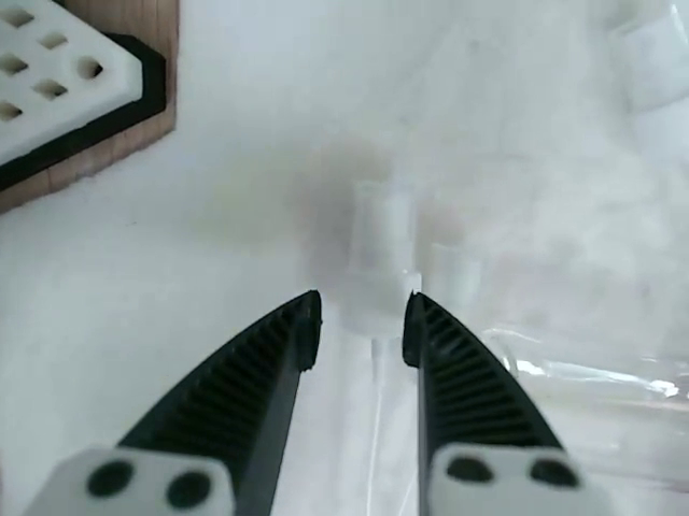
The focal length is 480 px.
Find the distance between pixel (73, 119) and the camera.
a. 25.6 cm b. 12.1 cm
Answer: b
What is the distance between the camera and pixel (361, 65)?
a. 67.1 cm b. 14.1 cm c. 30.7 cm
Answer: b
Estimate the distance between the camera and pixel (336, 388).
a. 8.4 cm b. 15.5 cm
Answer: b
is pixel (168, 126) closer than 30 cm to the camera
a. Yes b. No
Answer: a
